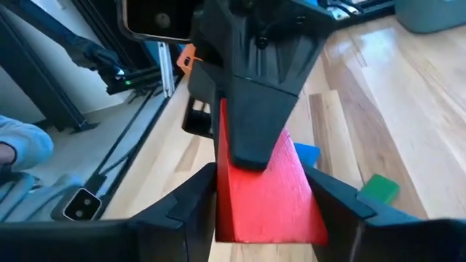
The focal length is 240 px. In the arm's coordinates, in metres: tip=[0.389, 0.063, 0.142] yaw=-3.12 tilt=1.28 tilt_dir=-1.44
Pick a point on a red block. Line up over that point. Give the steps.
Red block: at (263, 191)
Spot straight below the gripper: (260, 171)
Gap right in the image ≈ 0.005 m
Gap up in the image ≈ -0.023 m
Image right, in the arm's axes = (cos(yaw), sin(yaw)) = (cos(-3.12), sin(-3.12)) = (-1.000, -0.022)
Image up, in the arm's axes = (-sin(yaw), cos(yaw)) = (0.022, -1.000)
Move = gap right × image right + gap up × image up = 0.005 × (-1.000, -0.022) + (-0.023) × (0.022, -1.000) = (-0.006, 0.023) m
Target = tip + move = (0.389, 0.063) + (-0.006, 0.023) = (0.383, 0.086) m
Length of the move = √((-0.006)² + 0.023²) = 0.024 m
Lined up before moving (within 0.02 m)? 0.024 ≥ 0.02, so no
